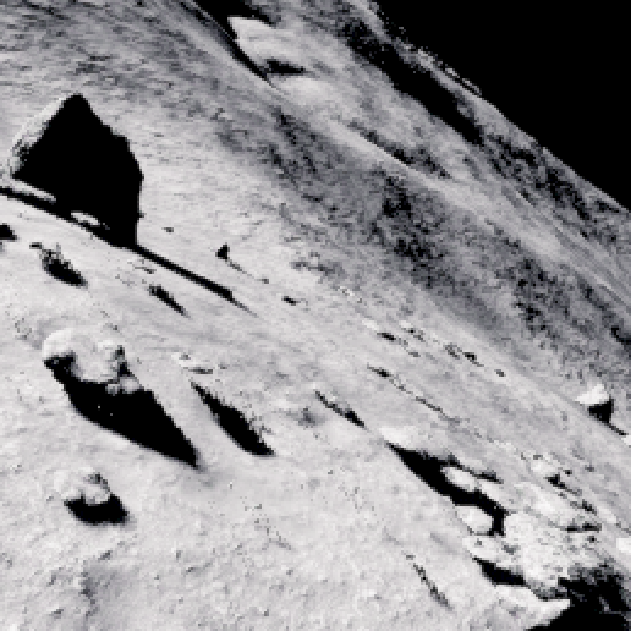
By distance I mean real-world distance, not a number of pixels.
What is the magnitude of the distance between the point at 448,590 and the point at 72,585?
4.07 m

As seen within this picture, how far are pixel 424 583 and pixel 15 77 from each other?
44.1m

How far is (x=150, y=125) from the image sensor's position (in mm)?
51252

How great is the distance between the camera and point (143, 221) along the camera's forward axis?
28183 mm

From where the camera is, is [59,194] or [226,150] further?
[226,150]

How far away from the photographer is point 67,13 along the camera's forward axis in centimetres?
6209

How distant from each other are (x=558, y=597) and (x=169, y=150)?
1707 inches

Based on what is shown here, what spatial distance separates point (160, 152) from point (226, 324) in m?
34.6

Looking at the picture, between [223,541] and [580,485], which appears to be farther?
[580,485]

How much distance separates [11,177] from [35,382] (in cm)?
1064

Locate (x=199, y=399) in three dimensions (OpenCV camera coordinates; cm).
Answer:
(-155, 108, 991)

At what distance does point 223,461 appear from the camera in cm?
884

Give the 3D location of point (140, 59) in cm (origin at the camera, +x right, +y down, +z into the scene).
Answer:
(-1508, -2147, 6473)

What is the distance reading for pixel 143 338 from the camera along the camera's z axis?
10.5 metres

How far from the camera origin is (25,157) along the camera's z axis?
1685cm

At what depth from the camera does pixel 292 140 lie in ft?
258

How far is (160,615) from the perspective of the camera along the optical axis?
6.08 m

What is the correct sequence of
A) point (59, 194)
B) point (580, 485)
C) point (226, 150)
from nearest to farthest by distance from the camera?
point (59, 194)
point (580, 485)
point (226, 150)

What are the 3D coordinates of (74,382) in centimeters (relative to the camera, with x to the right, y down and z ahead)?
(-275, 76, 846)

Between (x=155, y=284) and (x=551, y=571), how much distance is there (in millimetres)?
7940

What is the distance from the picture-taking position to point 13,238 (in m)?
11.6

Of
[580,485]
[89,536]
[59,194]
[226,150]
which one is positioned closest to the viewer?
[89,536]
